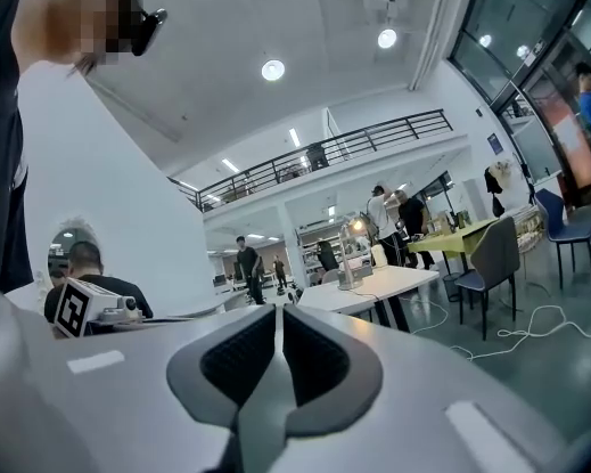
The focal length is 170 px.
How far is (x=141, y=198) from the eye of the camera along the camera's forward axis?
1413 millimetres

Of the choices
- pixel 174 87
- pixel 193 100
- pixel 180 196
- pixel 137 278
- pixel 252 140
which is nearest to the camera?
pixel 137 278

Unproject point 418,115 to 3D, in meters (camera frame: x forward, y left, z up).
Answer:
(3.537, -3.415, 3.155)

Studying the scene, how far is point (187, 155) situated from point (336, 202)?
17.274ft

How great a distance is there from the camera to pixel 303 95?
398.8 centimetres

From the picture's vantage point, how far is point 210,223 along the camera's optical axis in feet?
14.211

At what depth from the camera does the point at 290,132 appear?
5.659 meters

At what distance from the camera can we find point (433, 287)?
6.982 feet

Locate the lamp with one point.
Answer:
[345, 252]

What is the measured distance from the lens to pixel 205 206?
505.5cm

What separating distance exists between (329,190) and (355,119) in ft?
7.321

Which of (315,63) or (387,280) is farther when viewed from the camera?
(315,63)

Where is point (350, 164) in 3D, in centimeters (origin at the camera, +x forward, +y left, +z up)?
(362.2, -125.0, 159.0)

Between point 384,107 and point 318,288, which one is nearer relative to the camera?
point 318,288

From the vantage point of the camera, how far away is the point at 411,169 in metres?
4.072

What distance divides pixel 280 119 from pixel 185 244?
167.84 inches

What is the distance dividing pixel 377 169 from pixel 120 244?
451.7 cm

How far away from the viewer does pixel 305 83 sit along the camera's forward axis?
12.636ft
